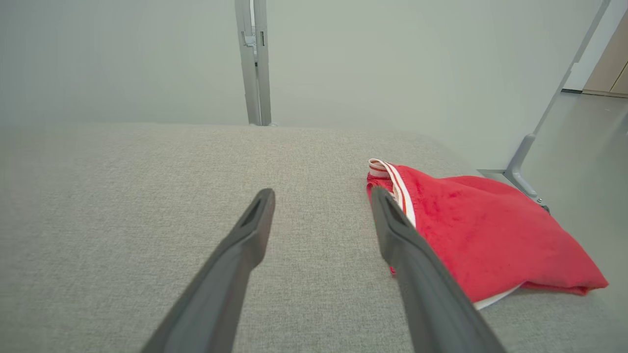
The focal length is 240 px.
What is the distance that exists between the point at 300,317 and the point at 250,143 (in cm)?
27.9

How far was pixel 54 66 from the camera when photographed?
0.65 metres

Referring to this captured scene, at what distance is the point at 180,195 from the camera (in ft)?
0.89

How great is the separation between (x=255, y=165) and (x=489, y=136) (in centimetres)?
91.1

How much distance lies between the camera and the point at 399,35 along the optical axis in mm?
668

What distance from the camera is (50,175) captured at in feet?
0.95

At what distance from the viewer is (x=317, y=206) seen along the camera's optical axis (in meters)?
0.27

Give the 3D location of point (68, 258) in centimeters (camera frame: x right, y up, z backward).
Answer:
(-21.1, -7.3, -20.1)

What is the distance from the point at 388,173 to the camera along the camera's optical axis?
0.948 feet

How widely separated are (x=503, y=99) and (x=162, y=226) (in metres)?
1.01

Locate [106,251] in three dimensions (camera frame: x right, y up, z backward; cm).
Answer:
(-18.2, -6.8, -20.9)

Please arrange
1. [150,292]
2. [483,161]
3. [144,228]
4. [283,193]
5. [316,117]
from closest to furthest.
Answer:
[150,292] → [144,228] → [283,193] → [316,117] → [483,161]

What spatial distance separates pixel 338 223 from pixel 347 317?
0.09 meters

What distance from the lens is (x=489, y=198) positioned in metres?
0.26

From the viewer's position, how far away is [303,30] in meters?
0.65

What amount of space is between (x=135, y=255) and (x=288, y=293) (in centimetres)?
13.9

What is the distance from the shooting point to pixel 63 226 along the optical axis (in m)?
0.23

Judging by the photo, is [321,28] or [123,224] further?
[321,28]

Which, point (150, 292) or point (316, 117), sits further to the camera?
point (316, 117)

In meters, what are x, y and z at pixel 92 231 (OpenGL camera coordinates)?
(-0.210, -0.055, -0.225)

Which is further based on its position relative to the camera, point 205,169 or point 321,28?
point 321,28

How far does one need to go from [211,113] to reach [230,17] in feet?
0.91

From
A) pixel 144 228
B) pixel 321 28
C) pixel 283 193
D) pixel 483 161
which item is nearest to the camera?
pixel 144 228
